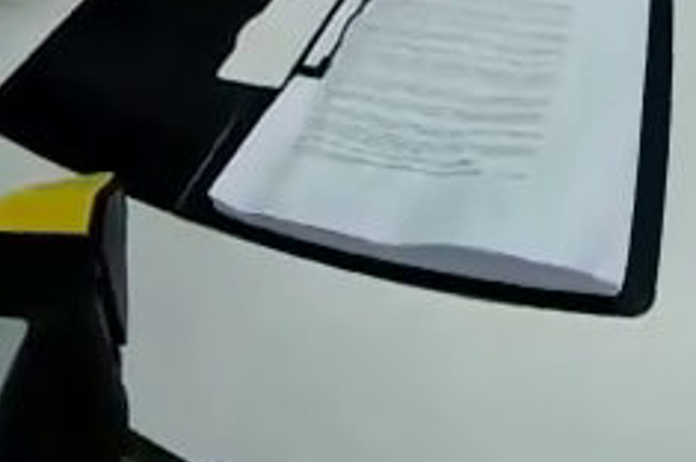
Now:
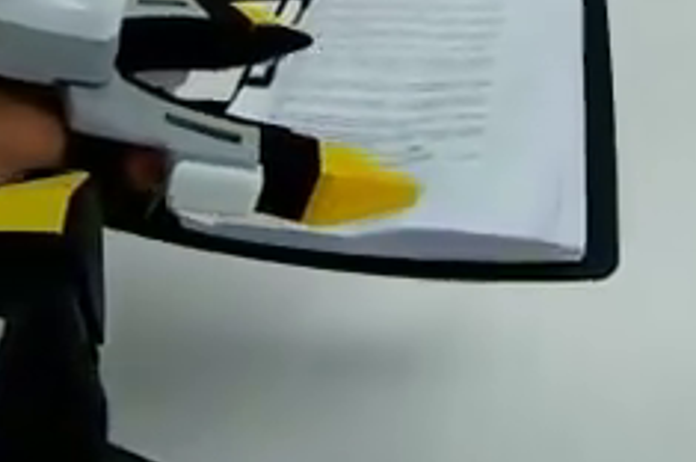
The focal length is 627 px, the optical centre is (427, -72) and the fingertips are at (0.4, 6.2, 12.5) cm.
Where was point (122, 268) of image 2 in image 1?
[153, 252]
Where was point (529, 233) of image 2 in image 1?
[569, 262]
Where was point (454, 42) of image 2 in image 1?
[514, 56]
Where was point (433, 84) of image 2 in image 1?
[490, 97]
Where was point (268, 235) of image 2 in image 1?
[307, 232]
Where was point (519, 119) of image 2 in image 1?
[573, 143]
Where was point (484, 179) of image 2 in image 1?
[531, 201]
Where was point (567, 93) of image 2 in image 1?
[624, 121]
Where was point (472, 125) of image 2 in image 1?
[525, 144]
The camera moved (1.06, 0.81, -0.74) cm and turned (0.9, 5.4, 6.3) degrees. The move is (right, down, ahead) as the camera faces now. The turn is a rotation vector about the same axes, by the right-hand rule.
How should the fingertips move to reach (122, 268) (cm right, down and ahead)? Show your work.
Same point in image 1: (153, 252)
Lens distortion: too large to triangulate
Depth by eye ≈ 27.8 cm
Right of the camera ≈ -16.7 cm
Down from the camera ≈ 18.7 cm
Offset = (right, down, depth) − fingertips = (-16.7, 18.7, 27.8) − (0.4, 6.2, 12.5) = (-17.1, 12.5, 15.3) cm
Would the fingertips close on that exact spot? no
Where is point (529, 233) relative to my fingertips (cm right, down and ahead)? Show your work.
Same point in image 1: (569, 262)
Lens distortion: too large to triangulate
Depth by eye ≈ 25.0 cm
Right of the camera ≈ 4.5 cm
Down from the camera ≈ 13.4 cm
Offset = (right, down, depth) − fingertips = (4.5, 13.4, 25.0) − (0.4, 6.2, 12.5) = (4.1, 7.2, 12.5) cm
Would the fingertips close on that exact spot? no
